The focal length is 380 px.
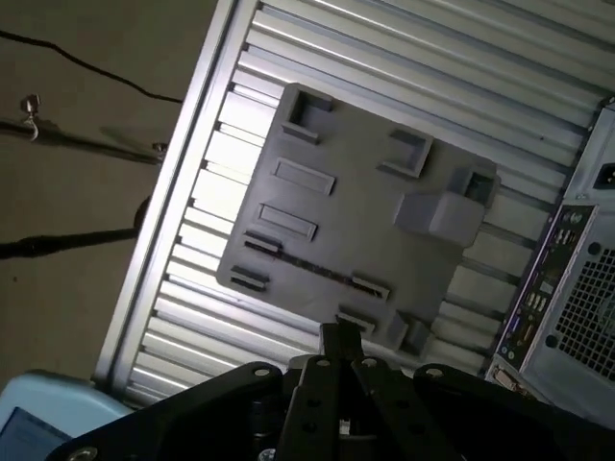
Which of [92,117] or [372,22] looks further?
[92,117]

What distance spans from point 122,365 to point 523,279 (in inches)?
16.26

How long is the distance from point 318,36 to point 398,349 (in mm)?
299

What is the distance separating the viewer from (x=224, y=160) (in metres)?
0.37

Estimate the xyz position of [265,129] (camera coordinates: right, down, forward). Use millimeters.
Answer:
(-41, -101, 365)

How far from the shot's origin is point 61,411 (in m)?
0.35

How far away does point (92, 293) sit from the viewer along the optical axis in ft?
3.85

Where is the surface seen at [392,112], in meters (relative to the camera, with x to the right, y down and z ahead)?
(0.080, -0.116, 0.361)

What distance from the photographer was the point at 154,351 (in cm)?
39.2

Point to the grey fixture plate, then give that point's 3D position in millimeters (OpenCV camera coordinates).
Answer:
(355, 222), at (45, -12, 365)

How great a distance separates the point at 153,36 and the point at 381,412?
1.29 metres

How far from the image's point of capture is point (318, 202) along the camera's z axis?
36.2cm

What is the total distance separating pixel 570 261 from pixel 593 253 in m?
0.02

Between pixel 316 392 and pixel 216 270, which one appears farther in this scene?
pixel 216 270

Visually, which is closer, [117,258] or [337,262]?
[337,262]

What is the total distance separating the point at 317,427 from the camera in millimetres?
84

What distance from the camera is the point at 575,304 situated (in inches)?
11.65

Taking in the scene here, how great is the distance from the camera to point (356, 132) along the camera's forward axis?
0.36 metres
